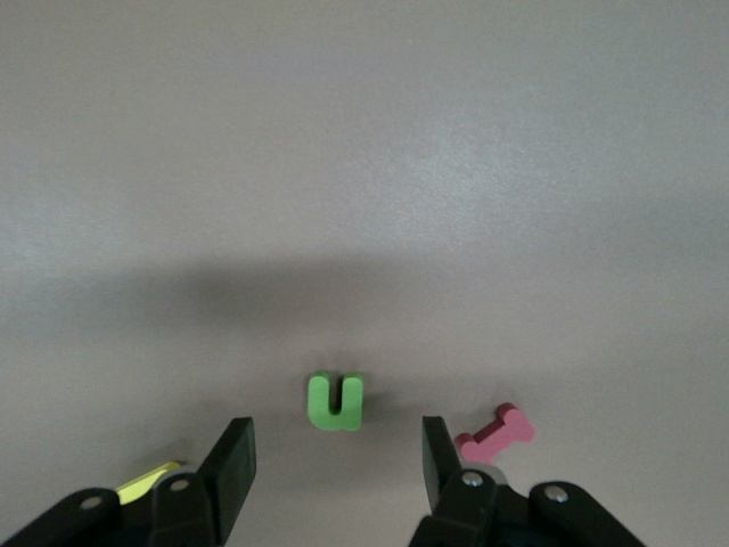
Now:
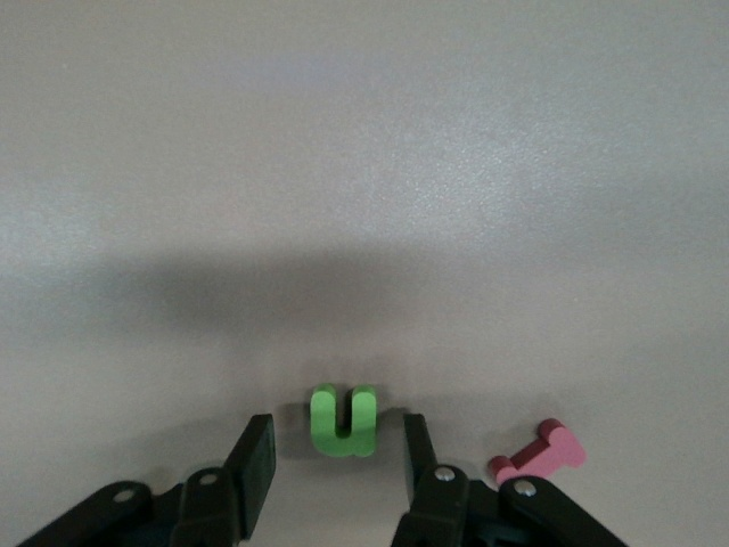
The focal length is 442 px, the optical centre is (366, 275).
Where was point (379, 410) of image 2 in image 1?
[365, 393]
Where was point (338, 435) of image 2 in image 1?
[331, 413]
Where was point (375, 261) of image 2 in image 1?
[364, 269]
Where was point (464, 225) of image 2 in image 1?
[438, 241]
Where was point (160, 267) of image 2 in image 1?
[185, 270]
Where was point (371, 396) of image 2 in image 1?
[359, 381]
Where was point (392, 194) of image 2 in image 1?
[379, 214]
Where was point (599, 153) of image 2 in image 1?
[551, 184]
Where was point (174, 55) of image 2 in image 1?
[201, 95]
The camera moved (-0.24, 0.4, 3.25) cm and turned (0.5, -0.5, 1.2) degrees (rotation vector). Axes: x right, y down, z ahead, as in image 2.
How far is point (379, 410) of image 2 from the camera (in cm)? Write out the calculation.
Same point in image 1: (365, 393)
Lens distortion: small
Corrected for the turn = (365, 393) rotated by (-0.5, 0.5, -1.2) degrees = (371, 397)
Disparity in y = 397 - 410 = -13 px
Pixels from centre = 397 - 275 = 122 px
Depth = (focal length * move down - pixels from centre * move ahead) / disparity = (442 * 0.4 - 122 * 3.25) / (-13) = (176.8 - 396.5) / (-13) = -219.7 / (-13) = 16.9 cm
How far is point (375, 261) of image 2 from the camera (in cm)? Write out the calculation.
Same point in image 1: (364, 269)
Lens distortion: small
Corrected for the turn = (364, 269) rotated by (-0.5, 0.5, -1.2) degrees = (368, 273)
Disparity in y = 273 - 261 = 12 px
Pixels from centre = 273 - 275 = -2 px
Depth = (focal length * move down - pixels from centre * move ahead) / disparity = (442 * 0.4 - (-2) * 3.25) / 12 = (176.8 - (-6.5)) / 12 = 183.3 / 12 = 15.3 cm
